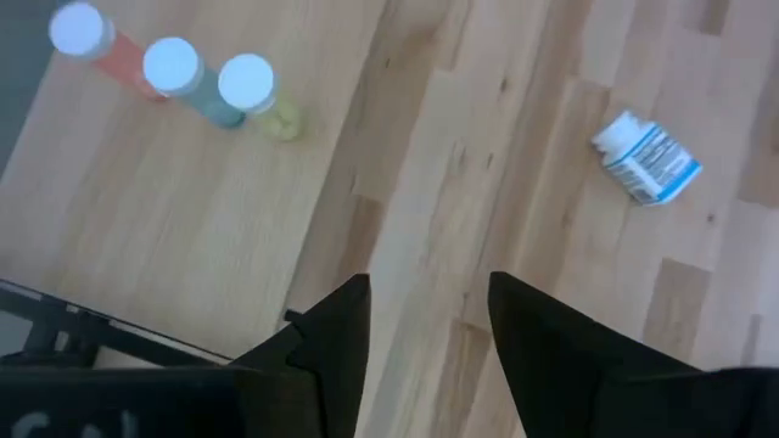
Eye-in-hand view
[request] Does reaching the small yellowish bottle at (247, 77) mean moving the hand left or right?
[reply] Left
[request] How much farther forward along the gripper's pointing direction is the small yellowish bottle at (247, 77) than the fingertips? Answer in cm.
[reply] ~9.7 centimeters
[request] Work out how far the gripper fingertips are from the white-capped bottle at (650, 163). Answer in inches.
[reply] ~12.7 inches
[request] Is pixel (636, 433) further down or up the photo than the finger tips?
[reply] Down
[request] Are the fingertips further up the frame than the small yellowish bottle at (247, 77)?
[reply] No
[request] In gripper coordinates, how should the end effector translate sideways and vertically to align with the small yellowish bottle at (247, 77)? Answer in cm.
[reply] 7.8 centimeters to the left, 5.7 centimeters up
